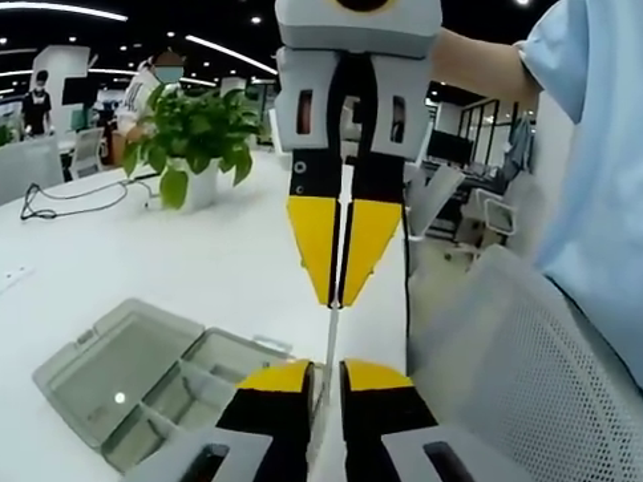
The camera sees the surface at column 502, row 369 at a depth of nineteen centimetres.
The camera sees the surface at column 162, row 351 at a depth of twenty-two centimetres.
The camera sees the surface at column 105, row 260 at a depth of thirty-six centimetres.
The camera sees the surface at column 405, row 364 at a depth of twenty-nine centimetres.
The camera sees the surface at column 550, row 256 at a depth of twenty-one centimetres.
